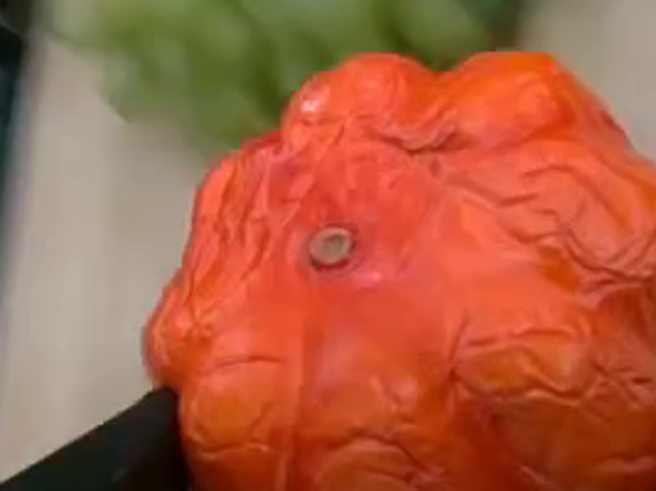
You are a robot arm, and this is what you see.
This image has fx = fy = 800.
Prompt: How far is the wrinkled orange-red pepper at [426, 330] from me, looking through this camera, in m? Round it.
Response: 0.09

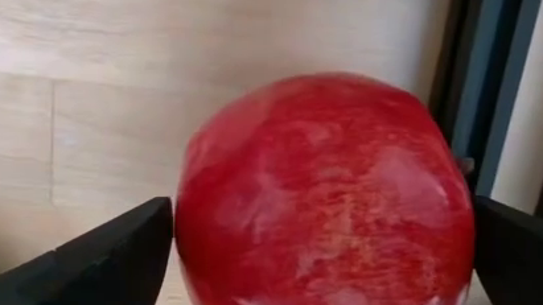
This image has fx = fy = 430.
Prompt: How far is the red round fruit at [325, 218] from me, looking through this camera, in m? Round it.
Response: 0.08

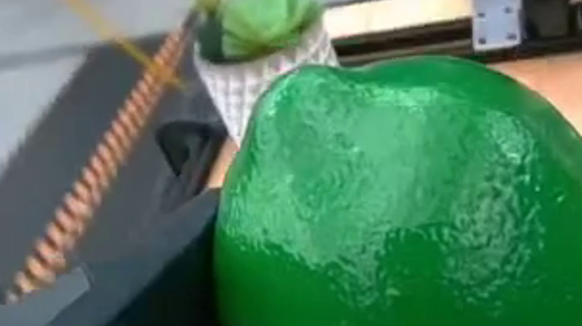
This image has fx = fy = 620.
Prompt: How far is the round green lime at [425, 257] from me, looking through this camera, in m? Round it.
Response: 0.07

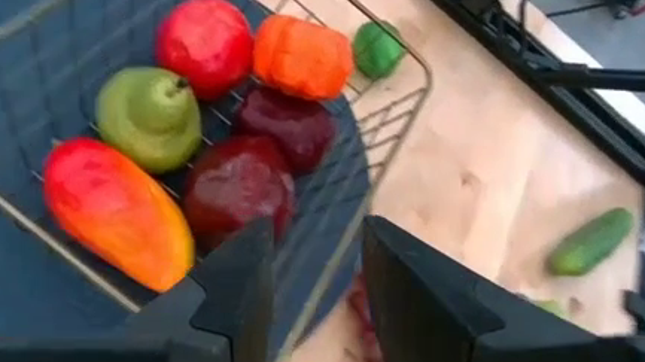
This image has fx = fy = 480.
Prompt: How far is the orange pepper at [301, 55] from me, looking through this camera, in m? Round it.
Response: 0.34

